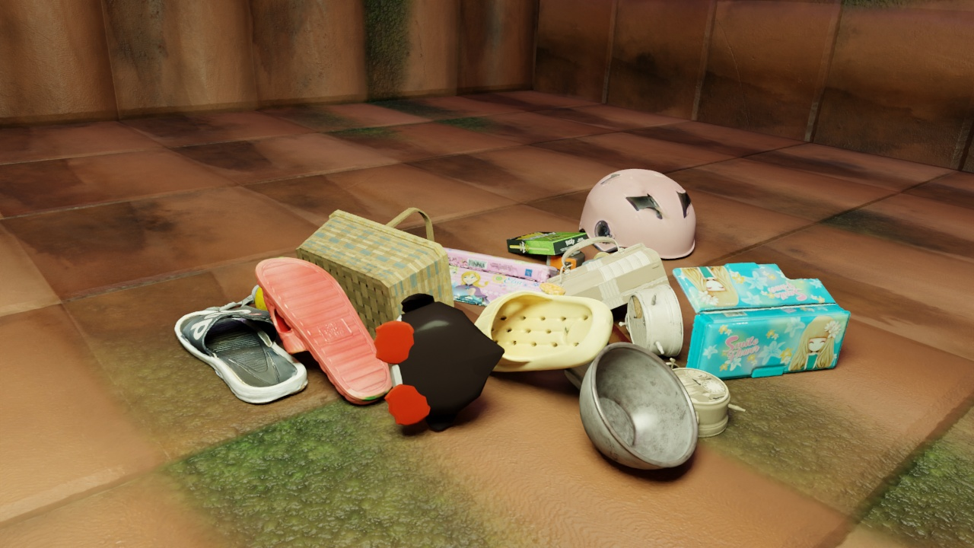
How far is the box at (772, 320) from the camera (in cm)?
96.7
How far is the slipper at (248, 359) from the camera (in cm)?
93.5
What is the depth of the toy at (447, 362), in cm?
85.9
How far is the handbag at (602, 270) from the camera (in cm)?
112.8
